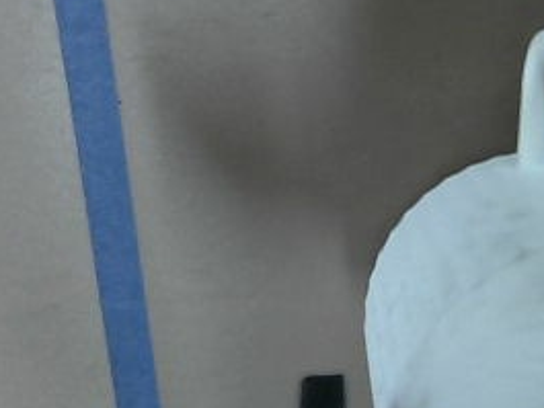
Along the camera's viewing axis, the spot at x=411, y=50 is 0.21 m out.
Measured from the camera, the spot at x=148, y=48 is 0.21 m away.
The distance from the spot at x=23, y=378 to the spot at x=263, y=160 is 0.08 m.
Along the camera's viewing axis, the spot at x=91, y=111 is 0.21 m out.
